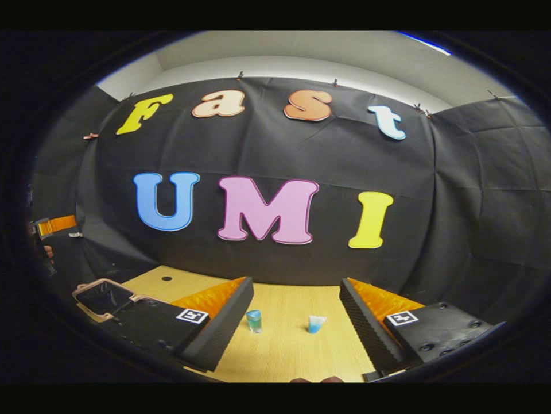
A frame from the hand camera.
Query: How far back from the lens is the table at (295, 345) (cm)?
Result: 36.8
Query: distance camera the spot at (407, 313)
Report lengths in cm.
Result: 5.3
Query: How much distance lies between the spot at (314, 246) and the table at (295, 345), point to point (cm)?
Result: 46.6
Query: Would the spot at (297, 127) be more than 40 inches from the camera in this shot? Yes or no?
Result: No
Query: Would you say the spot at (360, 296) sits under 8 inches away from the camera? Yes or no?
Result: Yes
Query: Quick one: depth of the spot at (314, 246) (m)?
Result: 0.705
